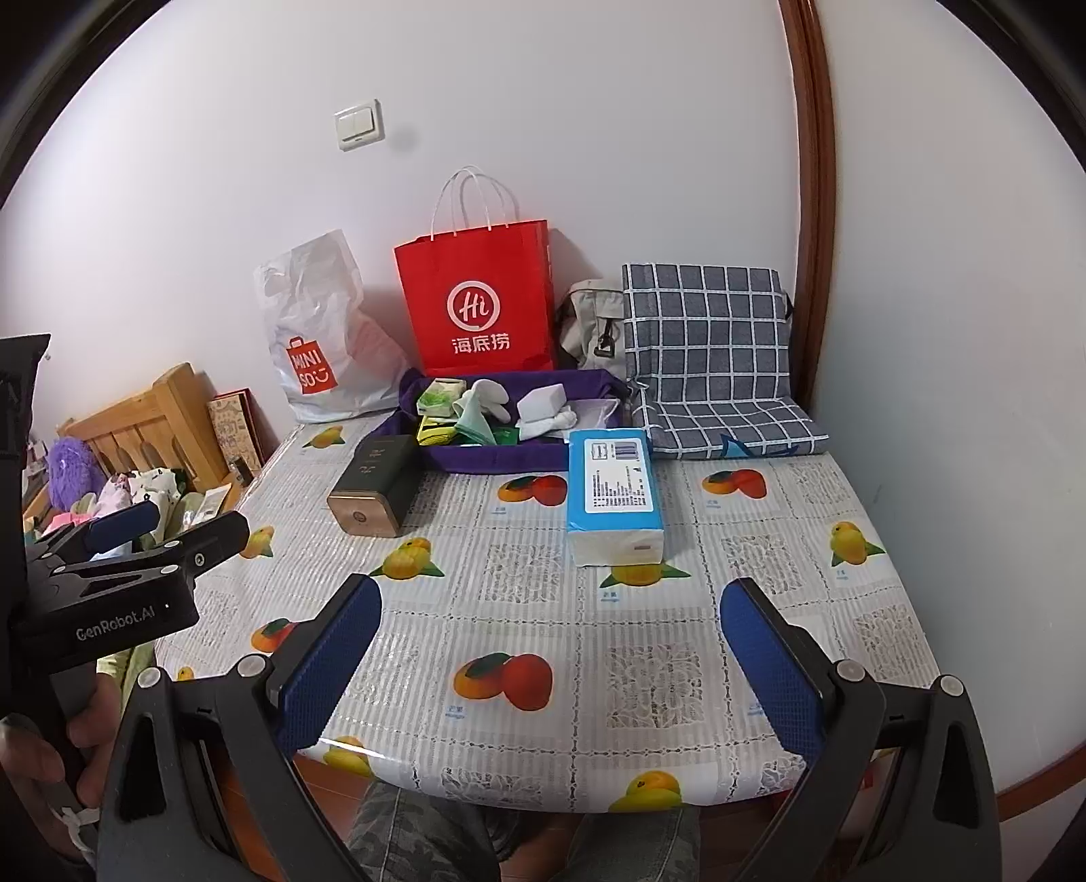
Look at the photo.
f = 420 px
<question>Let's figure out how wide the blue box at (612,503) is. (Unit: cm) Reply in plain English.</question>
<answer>In reality, the blue box at (612,503) is 8.7 cm wide.</answer>
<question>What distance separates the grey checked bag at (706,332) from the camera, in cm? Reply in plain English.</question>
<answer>The distance between the camera and the grey checked bag at (706,332) comes out to 57.2 cm.</answer>
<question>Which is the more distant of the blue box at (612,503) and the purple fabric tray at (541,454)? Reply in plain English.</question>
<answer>Of the blue box at (612,503) and the purple fabric tray at (541,454), the one with the larger depth is the purple fabric tray.</answer>
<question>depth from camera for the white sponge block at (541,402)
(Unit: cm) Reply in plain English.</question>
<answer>The z-distance from the camera to the white sponge block at (541,402) is 57.7 cm.</answer>
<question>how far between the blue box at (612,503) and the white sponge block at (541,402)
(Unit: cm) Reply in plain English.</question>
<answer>The 3D distance between the blue box at (612,503) and the white sponge block at (541,402) comes to 23.1 cm.</answer>
